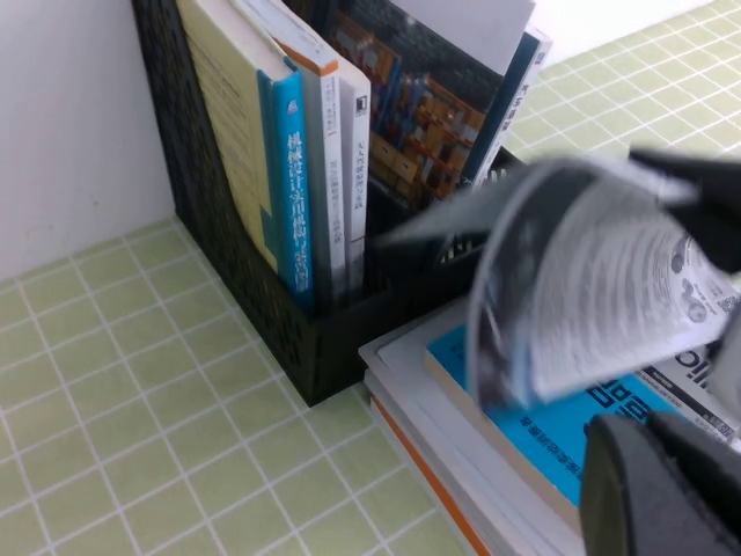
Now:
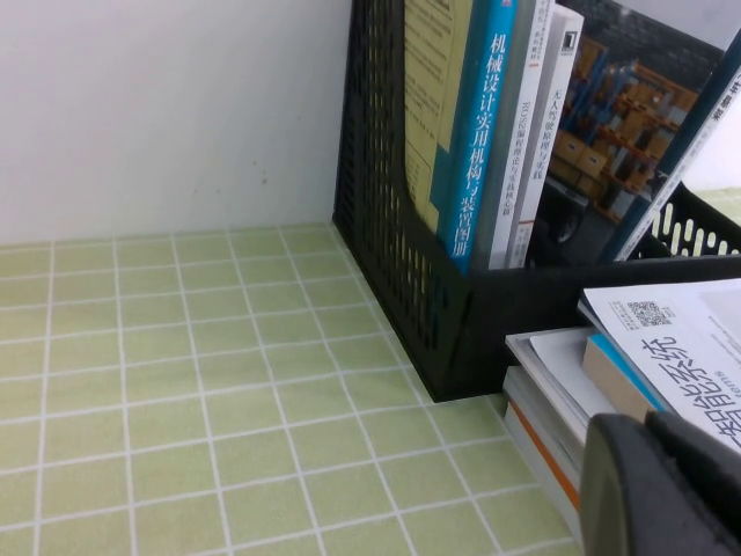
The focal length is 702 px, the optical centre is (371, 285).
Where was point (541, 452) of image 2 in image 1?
[404, 440]
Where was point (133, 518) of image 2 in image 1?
out of view
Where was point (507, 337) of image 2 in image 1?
[359, 350]
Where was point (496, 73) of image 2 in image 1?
[298, 160]
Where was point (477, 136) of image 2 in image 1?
[294, 208]
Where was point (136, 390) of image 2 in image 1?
[37, 479]
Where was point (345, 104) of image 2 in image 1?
[157, 118]
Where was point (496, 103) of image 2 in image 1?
[305, 179]
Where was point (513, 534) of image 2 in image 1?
[391, 520]
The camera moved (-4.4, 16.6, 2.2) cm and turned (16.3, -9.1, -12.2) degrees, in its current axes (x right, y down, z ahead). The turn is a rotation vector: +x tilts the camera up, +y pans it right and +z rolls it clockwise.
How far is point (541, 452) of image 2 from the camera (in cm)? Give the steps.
In image 1: (404, 440)
Lens distortion: small
With the camera's turn undone = (404, 440) rotated by (-16.3, 9.1, 12.2) degrees = (466, 691)
Parallax in y = 691 - 452 = 239 px
Pixels from centre = 691 - 285 = 406 px
Depth = (focal length * move down - pixels from centre * move ahead) / parallax = (702 * 16.6 - 406 * 2.2) / 239 = (11653.2 - 893.2) / 239 = 10760 / 239 = 45.0 cm
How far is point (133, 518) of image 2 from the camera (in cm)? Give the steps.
In image 1: out of view, so can't triangulate
Depth by eye ~ 39.2 cm
